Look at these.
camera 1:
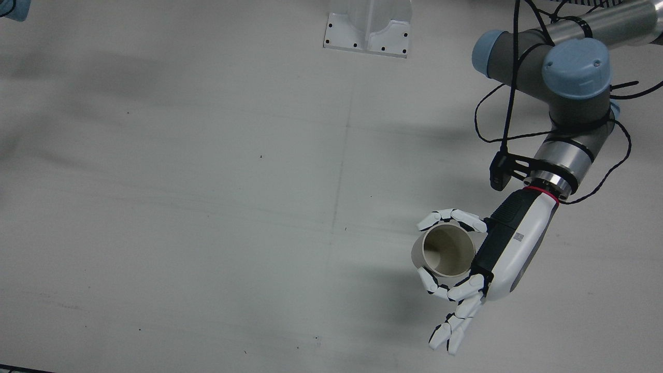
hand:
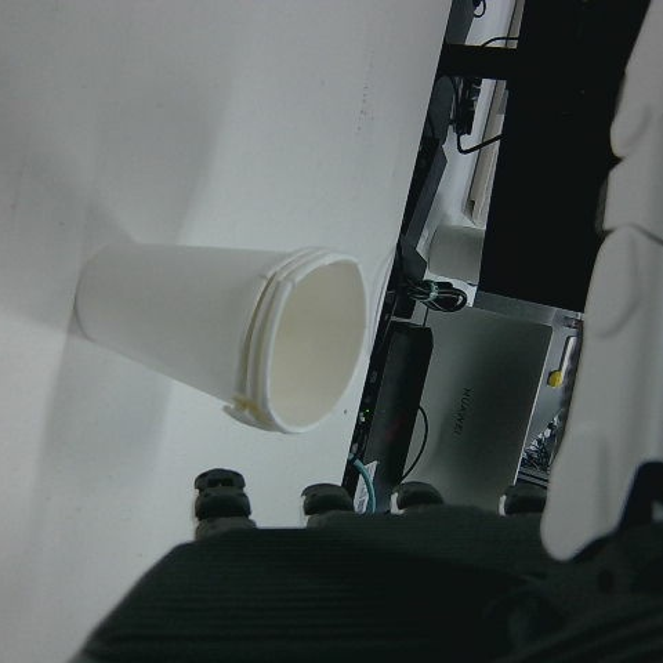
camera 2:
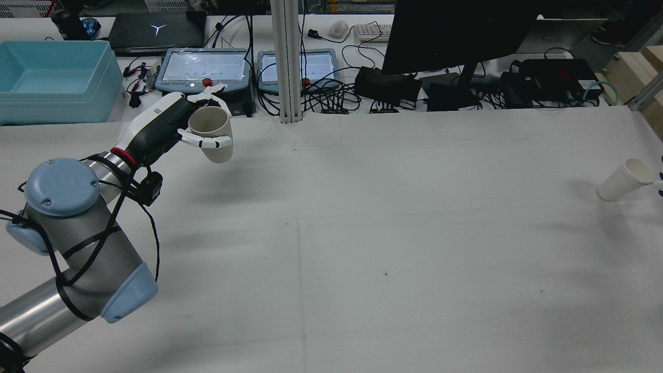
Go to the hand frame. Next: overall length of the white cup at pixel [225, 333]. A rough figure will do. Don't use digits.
Fourteen centimetres
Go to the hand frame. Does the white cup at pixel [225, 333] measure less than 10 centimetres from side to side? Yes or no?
Yes
